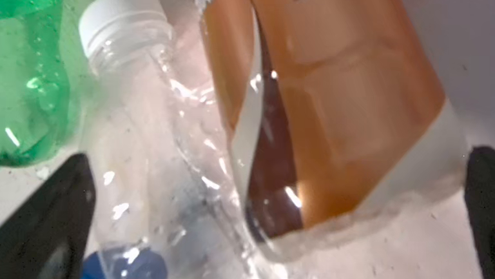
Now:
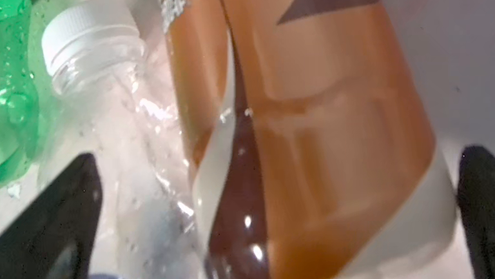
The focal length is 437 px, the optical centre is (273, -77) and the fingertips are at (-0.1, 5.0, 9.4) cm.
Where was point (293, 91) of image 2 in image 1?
[312, 55]
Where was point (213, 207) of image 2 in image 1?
[249, 159]
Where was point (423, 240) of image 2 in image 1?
[431, 178]
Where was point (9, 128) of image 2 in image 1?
[39, 115]
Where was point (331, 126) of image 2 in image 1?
[347, 81]
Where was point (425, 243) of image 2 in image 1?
[433, 181]
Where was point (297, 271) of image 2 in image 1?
[324, 205]
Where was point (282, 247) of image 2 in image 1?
[310, 186]
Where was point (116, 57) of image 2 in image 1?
[148, 39]
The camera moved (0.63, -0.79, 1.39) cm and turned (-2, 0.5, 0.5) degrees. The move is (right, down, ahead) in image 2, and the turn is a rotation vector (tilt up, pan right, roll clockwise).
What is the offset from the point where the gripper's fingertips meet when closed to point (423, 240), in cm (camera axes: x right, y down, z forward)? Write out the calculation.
Same point in image 1: (431, 178)
Lens distortion: small
Corrected for the turn = (431, 178) rotated by (2, -0.5, -0.5) degrees = (426, 156)
Parallax in y = 156 - 240 = -84 px
Pixels from centre = 156 - (-77) = 233 px
Depth = (focal length * move down - pixels from centre * move ahead) / parallax = (437 * (-0.79) - 233 * 1.39) / (-84) = (-345.23 - 323.87) / (-84) = -669.1 / (-84) = 8.0 cm
Right of the camera ~ 2.7 cm
Down from the camera ~ 5.4 cm
From the fingertips = (right, down, depth) - fingertips = (2.7, 5.4, 8.0) - (-0.1, 5.0, 9.4) = (2.8, 0.4, -1.4) cm
Would the fingertips close on that exact spot? maybe
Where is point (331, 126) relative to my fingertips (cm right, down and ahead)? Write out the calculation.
Same point in image 1: (347, 81)
Lens distortion: small
Corrected for the turn = (347, 81) rotated by (2, -0.5, -0.5) degrees = (344, 63)
Parallax in y = 63 - 126 = -63 px
Pixels from centre = 63 - (-77) = 140 px
Depth = (focal length * move down - pixels from centre * move ahead) / parallax = (437 * (-0.79) - 140 * 1.39) / (-63) = (-345.23 - 194.6) / (-63) = -539.83 / (-63) = 8.6 cm
Right of the camera ~ 1.1 cm
Down from the camera ~ 3.7 cm
From the fingertips = (right, down, depth) - fingertips = (1.1, 3.7, 8.6) - (-0.1, 5.0, 9.4) = (1.2, -1.3, -0.8) cm
Would the fingertips close on that exact spot? maybe
